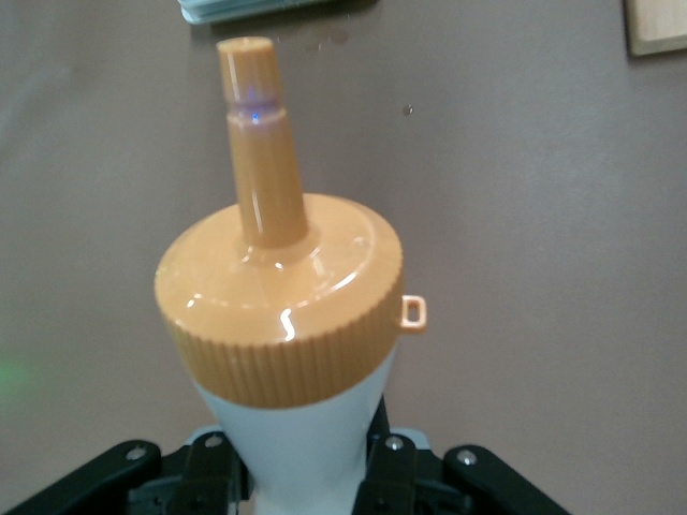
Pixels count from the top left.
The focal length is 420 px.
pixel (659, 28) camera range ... 274 millimeters.
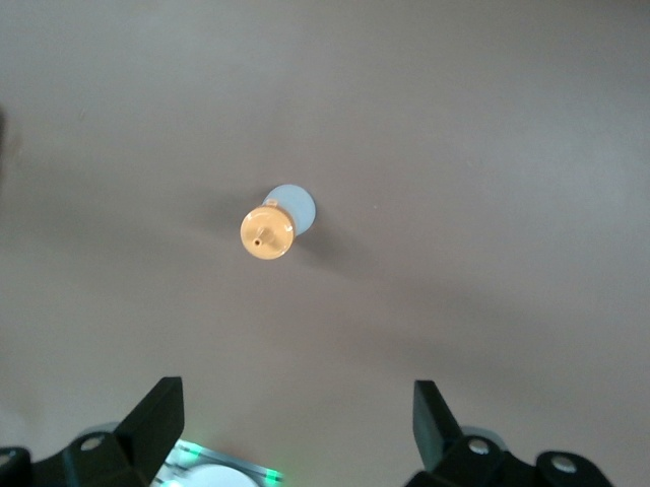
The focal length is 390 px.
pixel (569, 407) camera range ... 589 millimeters.
